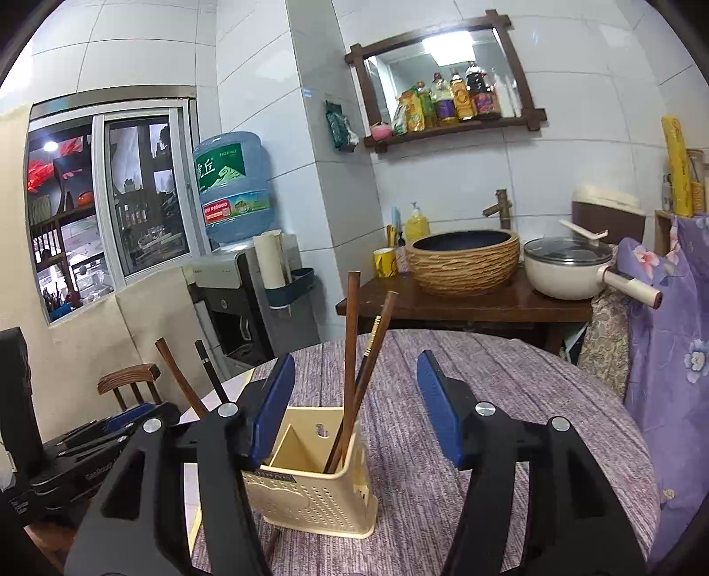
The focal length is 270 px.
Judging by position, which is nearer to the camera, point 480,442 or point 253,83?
point 480,442

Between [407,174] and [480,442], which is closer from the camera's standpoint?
[480,442]

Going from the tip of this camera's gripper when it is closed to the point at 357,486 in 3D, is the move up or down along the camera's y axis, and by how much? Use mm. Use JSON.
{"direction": "down", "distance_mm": 125}

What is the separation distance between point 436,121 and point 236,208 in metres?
0.797

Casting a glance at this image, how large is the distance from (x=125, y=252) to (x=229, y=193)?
1.574 feet

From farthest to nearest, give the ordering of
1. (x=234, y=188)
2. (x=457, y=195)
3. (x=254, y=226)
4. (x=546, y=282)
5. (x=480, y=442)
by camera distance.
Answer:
(x=457, y=195) → (x=254, y=226) → (x=234, y=188) → (x=546, y=282) → (x=480, y=442)

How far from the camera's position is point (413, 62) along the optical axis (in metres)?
0.858

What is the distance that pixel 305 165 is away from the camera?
33.47 inches

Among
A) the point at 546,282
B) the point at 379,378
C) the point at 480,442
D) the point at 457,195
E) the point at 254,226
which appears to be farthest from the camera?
the point at 457,195

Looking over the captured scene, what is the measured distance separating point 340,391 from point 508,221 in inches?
32.65

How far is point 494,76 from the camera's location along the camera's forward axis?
2.226 ft

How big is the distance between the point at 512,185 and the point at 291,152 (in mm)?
835

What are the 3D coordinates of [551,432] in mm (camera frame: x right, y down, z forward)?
(65, 48, 63)

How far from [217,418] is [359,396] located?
5.20 inches

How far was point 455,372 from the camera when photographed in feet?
1.463

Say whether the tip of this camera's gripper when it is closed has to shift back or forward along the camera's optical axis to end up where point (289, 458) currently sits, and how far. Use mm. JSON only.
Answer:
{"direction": "forward", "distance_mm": 79}

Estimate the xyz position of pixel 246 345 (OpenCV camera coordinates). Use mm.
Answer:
(-463, 252, 1075)

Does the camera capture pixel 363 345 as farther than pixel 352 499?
Yes

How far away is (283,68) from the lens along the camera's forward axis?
0.740 m

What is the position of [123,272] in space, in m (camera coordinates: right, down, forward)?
(-0.836, -0.049, 0.718)

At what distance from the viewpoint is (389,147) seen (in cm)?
107.8

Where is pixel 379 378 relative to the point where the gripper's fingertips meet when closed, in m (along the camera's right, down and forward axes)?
(0.045, 0.133, 0.353)

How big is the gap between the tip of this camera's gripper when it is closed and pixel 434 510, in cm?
24.2

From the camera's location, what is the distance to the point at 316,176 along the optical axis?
33.34 inches

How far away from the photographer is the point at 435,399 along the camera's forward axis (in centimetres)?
10.0

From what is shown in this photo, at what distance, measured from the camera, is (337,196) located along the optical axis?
93.5cm

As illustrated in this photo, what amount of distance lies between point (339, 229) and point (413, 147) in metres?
0.494
